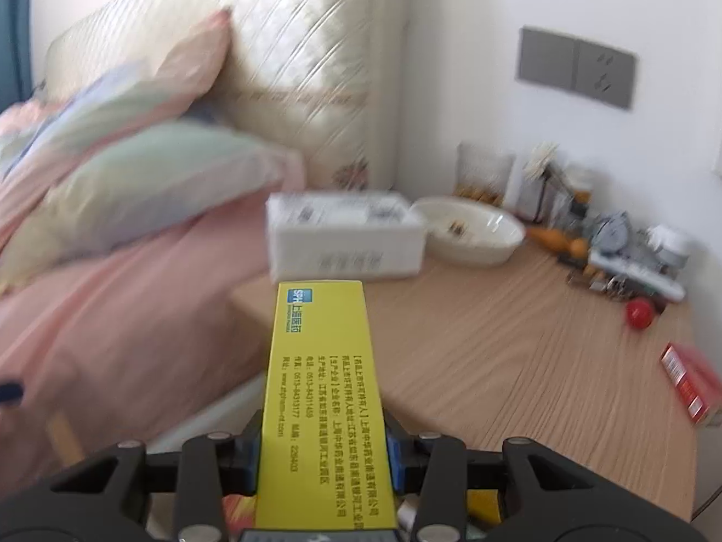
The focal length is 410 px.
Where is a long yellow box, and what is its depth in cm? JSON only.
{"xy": [324, 397], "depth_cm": 12.3}
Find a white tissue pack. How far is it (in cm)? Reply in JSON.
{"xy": [346, 236], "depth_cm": 33.1}
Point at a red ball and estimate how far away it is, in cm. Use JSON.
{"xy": [640, 312], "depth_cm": 30.1}
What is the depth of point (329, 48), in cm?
49.1
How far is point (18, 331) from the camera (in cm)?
31.8
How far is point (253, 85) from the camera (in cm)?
59.8
